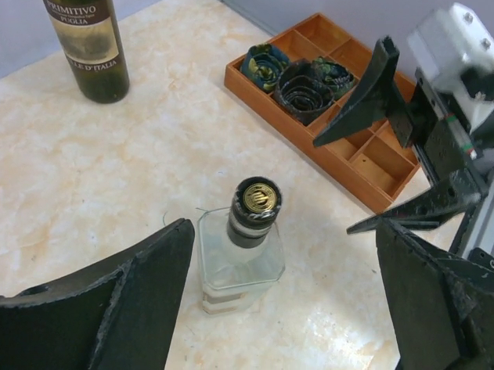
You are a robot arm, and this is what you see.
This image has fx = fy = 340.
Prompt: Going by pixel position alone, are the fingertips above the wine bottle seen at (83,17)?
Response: No.

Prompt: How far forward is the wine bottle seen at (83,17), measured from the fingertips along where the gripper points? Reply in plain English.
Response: Roughly 323 mm.

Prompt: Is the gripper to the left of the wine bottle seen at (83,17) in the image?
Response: No.

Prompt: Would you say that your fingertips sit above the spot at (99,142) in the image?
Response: No.

